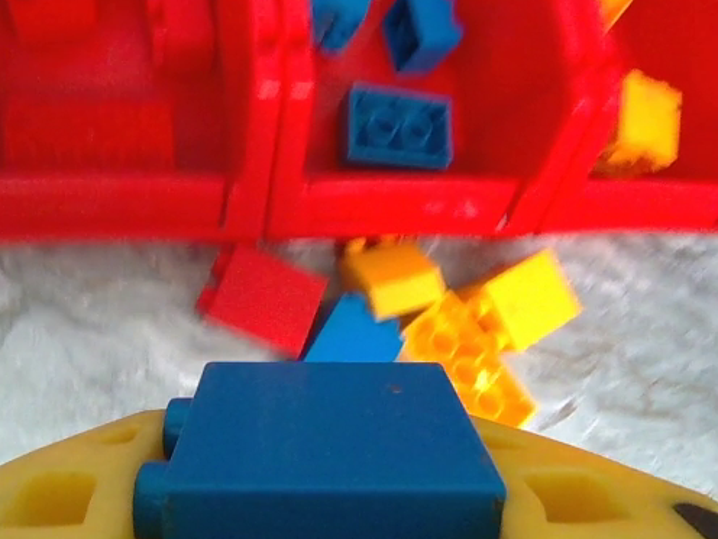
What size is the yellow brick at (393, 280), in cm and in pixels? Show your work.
Real span ≈ 4.1 cm
Opposite edges: (344, 282), (442, 279)
Span in the image = √((442 - 344)² + (282 - 279)²) = 98 px
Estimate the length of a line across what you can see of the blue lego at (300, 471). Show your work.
Real span ≈ 4.2 cm
Opposite edges: (139, 471), (497, 471)
Span in the image = 497 - 139 = 358 px
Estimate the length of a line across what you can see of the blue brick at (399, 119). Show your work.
Real span ≈ 3.4 cm
Opposite edges: (397, 165), (401, 91)
Span in the image = √((401 - 397)² + (165 - 91)²) = 74 px
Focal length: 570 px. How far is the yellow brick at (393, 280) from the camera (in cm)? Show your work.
Distance from the camera = focal length · real span / span in the image = 570 · 4.1 / 98 = 23.8 cm
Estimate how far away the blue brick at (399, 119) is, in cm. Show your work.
Distance from the camera = focal length · real span / span in the image = 570 · 3.4 / 74 = 26.2 cm
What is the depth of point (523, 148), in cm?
24.2
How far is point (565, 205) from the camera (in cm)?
24.0
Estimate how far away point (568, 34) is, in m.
0.22
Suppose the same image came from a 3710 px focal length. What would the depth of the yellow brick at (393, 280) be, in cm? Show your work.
Distance from the camera = focal length · real span / span in the image = 3710 · 4.1 / 98 = 155.2 cm
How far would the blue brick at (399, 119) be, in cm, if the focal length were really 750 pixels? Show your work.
Distance from the camera = focal length · real span / span in the image = 750 · 3.4 / 74 = 34.5 cm
